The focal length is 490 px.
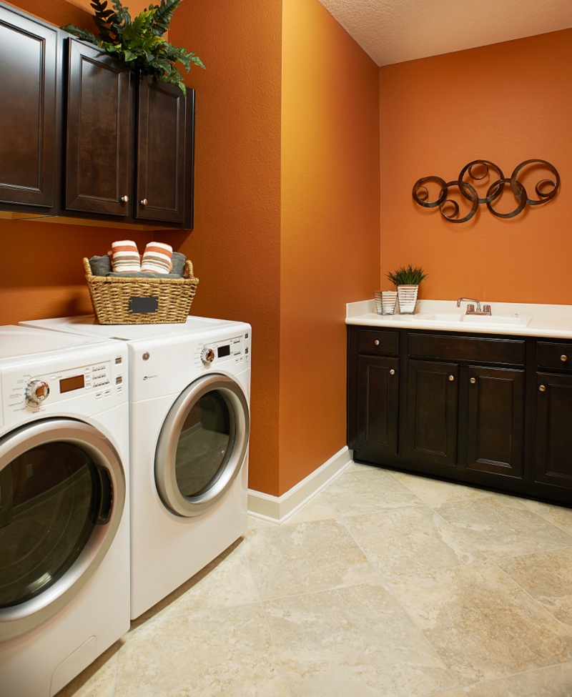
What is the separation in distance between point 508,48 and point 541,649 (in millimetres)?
3147

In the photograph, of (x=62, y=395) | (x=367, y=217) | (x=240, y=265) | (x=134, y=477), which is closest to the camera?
(x=62, y=395)

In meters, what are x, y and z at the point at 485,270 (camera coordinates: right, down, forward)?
(1.27, -0.50, 3.13)

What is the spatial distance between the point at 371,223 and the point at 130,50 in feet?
5.96

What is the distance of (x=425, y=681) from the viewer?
4.76ft

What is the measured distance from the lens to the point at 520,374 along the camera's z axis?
2.52 metres

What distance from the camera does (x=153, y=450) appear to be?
1609 millimetres

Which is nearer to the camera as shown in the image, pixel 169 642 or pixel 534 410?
pixel 169 642

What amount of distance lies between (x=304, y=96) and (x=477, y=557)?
2.25 m

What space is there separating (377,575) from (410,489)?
0.85 m

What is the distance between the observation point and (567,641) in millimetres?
1603

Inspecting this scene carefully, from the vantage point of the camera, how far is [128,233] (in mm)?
2543

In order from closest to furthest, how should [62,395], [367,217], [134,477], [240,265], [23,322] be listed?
[62,395] → [134,477] → [23,322] → [240,265] → [367,217]

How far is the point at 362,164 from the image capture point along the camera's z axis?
3.12 meters

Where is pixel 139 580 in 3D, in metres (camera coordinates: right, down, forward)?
(-0.48, 0.76, 1.62)

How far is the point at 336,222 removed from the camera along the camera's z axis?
9.12 ft

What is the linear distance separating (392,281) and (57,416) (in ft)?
8.27

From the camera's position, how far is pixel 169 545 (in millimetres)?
1725

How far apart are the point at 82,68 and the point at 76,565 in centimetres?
174

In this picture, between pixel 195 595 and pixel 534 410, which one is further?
pixel 534 410

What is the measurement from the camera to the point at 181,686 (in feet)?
4.69

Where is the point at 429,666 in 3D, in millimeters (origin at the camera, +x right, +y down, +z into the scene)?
(439, 975, 1508)
